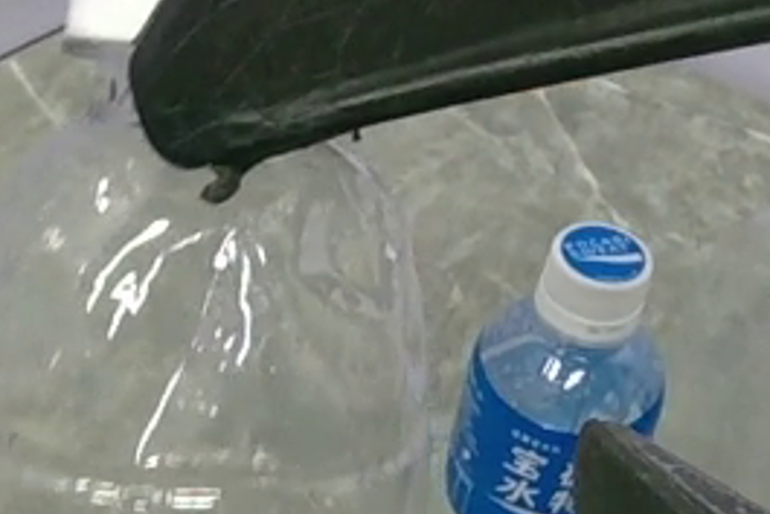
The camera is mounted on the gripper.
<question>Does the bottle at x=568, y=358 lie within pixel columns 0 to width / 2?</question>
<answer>No.</answer>
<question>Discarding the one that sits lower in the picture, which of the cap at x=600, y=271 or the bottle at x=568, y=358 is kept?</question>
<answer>The cap.</answer>
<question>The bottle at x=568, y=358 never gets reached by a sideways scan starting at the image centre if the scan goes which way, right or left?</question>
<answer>Left.</answer>
